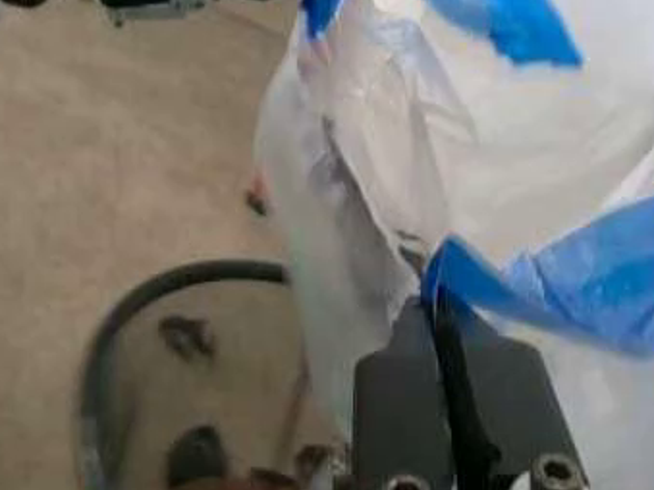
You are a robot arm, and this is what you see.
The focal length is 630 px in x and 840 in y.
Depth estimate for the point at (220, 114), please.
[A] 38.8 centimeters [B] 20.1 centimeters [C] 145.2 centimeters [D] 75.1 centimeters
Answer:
[C]
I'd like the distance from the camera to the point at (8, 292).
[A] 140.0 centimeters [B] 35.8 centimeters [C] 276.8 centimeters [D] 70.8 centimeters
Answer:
[D]
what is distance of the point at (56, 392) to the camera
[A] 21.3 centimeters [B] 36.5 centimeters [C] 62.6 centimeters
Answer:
[C]
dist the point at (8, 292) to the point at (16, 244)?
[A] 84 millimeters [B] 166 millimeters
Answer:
[A]
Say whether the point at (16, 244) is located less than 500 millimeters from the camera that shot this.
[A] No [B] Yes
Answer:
[A]
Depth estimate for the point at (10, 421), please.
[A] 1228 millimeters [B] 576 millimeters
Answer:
[B]
